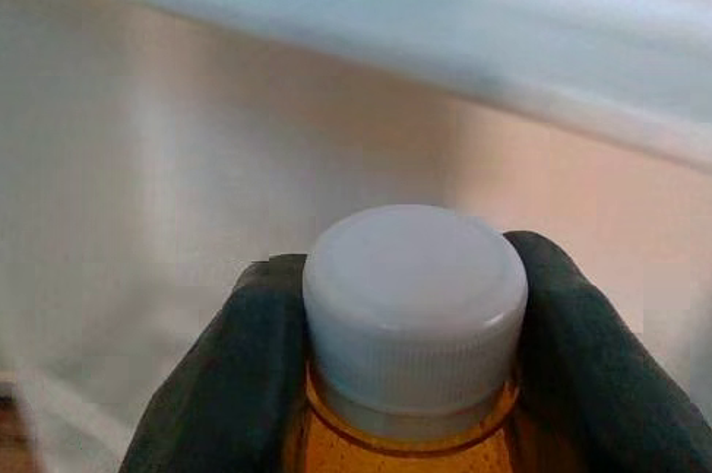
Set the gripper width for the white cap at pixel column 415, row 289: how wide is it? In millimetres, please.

approximately 25 millimetres

